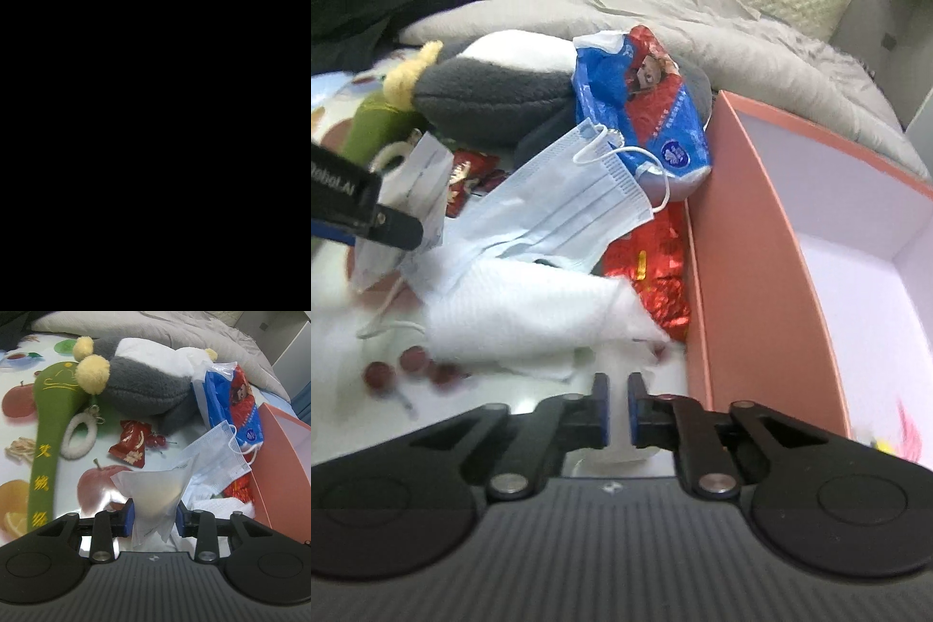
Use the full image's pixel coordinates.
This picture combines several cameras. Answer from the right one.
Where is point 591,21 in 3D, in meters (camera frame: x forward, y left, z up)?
(0.415, 0.045, 0.446)

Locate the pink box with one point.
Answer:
(747,267)

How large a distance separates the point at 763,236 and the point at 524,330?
0.430 ft

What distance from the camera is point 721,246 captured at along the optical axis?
0.658ft

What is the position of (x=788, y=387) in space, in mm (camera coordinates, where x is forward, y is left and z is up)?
(122, -63, -29)

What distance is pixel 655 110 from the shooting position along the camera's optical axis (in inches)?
8.93

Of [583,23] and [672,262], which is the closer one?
[672,262]

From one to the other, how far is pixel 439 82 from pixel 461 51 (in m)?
0.09

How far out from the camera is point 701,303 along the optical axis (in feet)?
0.72

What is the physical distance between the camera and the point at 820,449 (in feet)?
0.20

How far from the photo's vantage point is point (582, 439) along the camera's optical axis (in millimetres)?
93

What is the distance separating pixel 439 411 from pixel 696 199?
8.80 inches

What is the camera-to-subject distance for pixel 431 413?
6.98 inches

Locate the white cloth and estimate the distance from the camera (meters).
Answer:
(531, 315), 0.188 meters

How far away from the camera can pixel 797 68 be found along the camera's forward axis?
0.47 m

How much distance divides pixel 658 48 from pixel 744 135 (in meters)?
0.11

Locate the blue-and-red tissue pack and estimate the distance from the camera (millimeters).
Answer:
(646, 110), 230 millimeters

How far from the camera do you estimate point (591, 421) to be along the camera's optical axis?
0.09 meters

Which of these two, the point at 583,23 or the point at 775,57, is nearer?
the point at 583,23

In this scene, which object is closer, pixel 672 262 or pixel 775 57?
pixel 672 262
